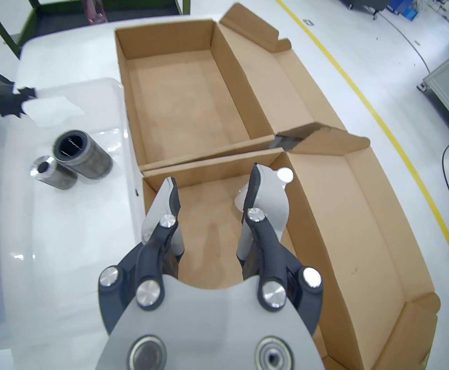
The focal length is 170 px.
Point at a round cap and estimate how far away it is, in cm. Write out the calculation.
Position in the image: (285, 175)
Edge pixels: (280, 167), (290, 182)
Apparent size = sqrt((290 - 280)^2 + (182 - 167)^2) = 18 px
True size: about 1.7 cm
Depth = focal length * true size / apparent size = 170 * 1.7 / 18 = 16.1 cm
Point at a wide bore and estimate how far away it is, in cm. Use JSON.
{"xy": [82, 154], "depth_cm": 21.7}
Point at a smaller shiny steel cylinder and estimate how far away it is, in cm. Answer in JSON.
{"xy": [52, 172], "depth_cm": 22.5}
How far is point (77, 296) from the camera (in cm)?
22.3
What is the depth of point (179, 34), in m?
0.358
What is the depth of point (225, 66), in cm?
36.3
